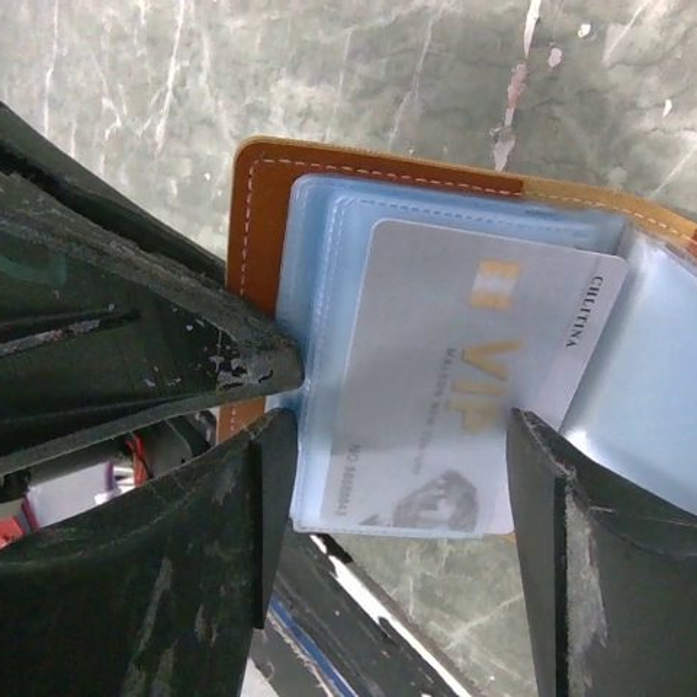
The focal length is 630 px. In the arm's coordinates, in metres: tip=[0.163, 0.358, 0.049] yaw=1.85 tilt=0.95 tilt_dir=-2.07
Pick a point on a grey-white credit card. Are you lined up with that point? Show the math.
Grey-white credit card: pixel (452, 363)
Spot straight below the gripper: (401, 424)
Error right in the picture ≈ 0.013 m
Error up in the picture ≈ 0.018 m
Picture right, in the arm's axes = (cos(yaw), sin(yaw)) = (cos(1.85), sin(1.85)) = (-0.276, 0.961)
Picture up, in the arm's axes = (-sin(yaw), cos(yaw)) = (-0.961, -0.276)
Move = error right * picture right + error up * picture up = 0.013 * (-0.276, 0.961) + 0.018 * (-0.961, -0.276) = (-0.021, 0.008) m
Target = tip + move = (0.163, 0.358) + (-0.021, 0.008) = (0.142, 0.366) m
Distance to move = sqrt((-0.021)^2 + 0.008^2) = 0.022 m
Lined up (within 0.02 m)? 0.022 >= 0.02, so no
